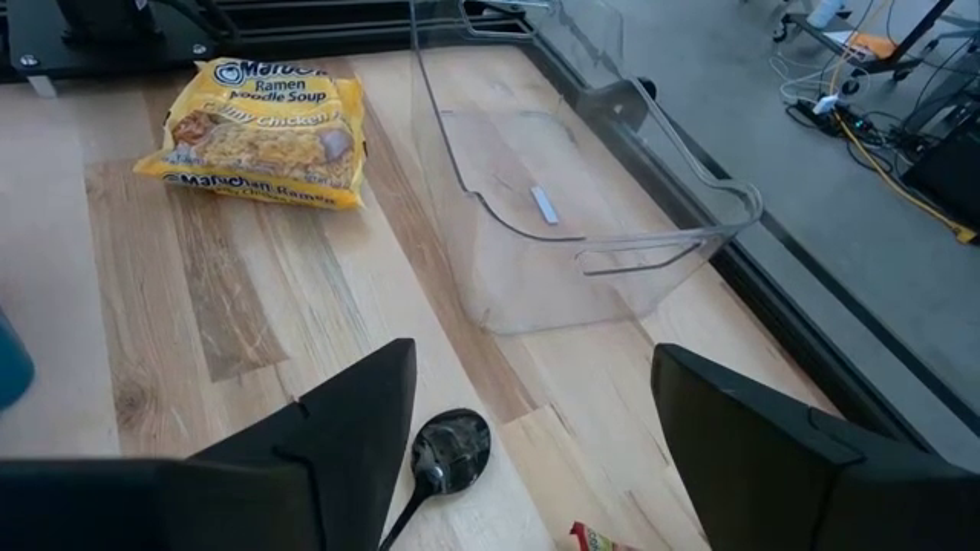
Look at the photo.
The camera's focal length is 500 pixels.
Query: Please check if the yellow ramen packet at [264, 136]'s width goes beyond 6 centimetres.
A: Yes B: No
Result: A
Query: Find the depth of the black spoon at [450, 446].
A: 26.2 centimetres B: 8.7 centimetres C: 12.6 centimetres D: 18.2 centimetres
Result: A
Query: Please give distance of the yellow ramen packet at [264, 136] from the black spoon at [450, 446].
A: 22.9 centimetres B: 42.8 centimetres
Result: A
